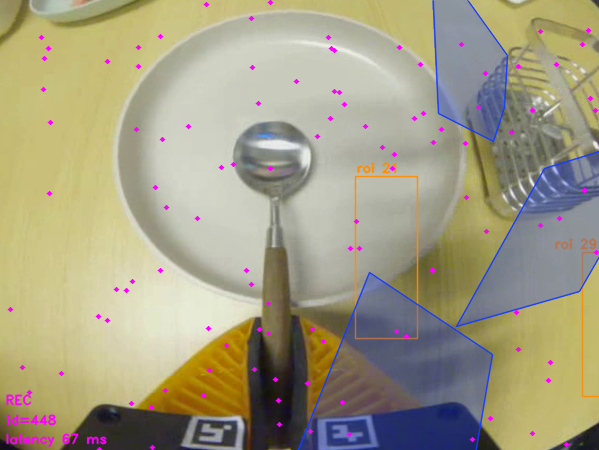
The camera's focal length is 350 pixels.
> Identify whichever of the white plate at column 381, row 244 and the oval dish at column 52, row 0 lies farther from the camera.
oval dish
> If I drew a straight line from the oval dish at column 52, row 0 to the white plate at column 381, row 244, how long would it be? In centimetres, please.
47.2
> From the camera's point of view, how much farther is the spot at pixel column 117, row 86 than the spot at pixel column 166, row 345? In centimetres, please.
4.4
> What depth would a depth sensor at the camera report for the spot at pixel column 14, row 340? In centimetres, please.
18.3
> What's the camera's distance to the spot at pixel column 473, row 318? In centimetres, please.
18.8
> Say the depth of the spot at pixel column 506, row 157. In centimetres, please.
18.7
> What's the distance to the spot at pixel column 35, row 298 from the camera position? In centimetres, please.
19.1
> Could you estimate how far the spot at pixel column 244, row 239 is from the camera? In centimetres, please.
19.4
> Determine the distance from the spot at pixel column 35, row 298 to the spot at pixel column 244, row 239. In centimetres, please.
16.5
